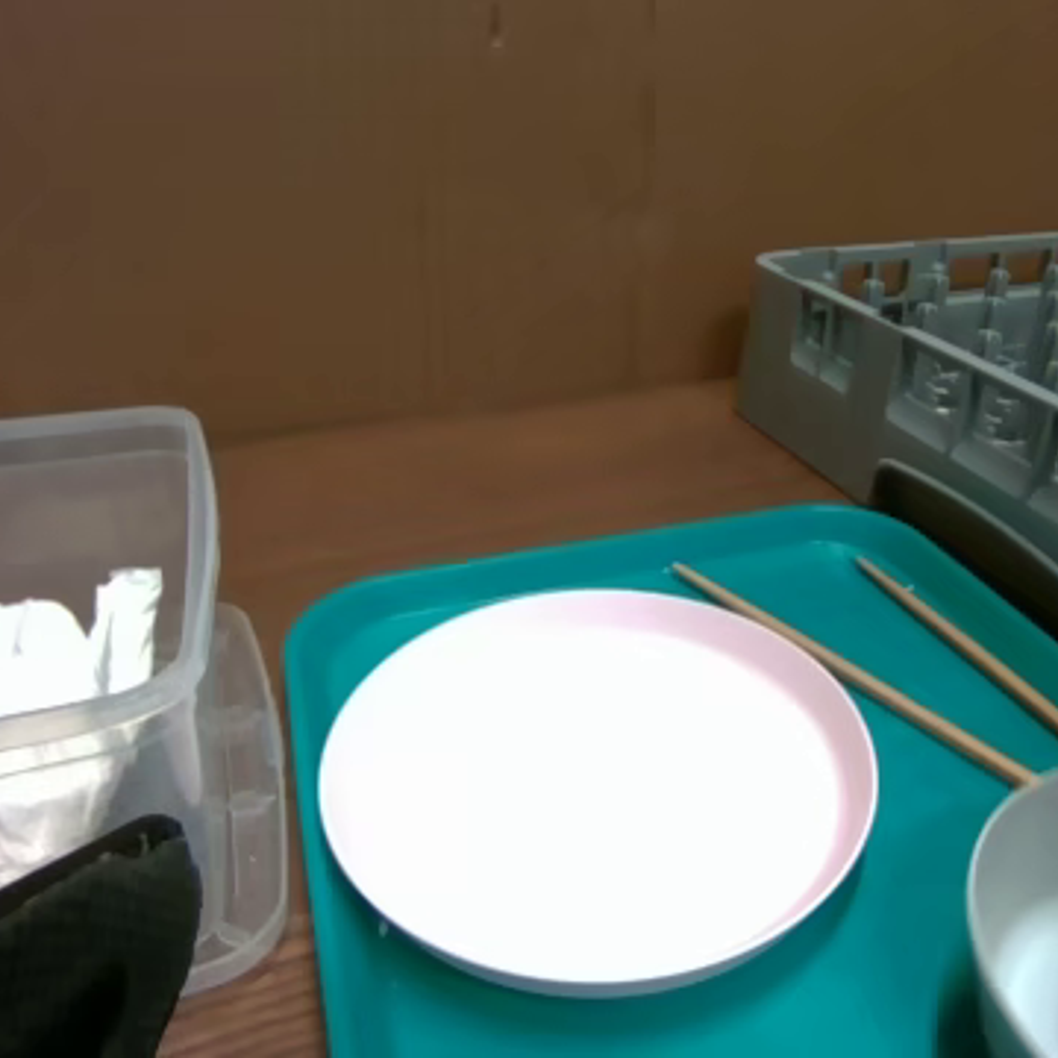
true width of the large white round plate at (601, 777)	180 mm.
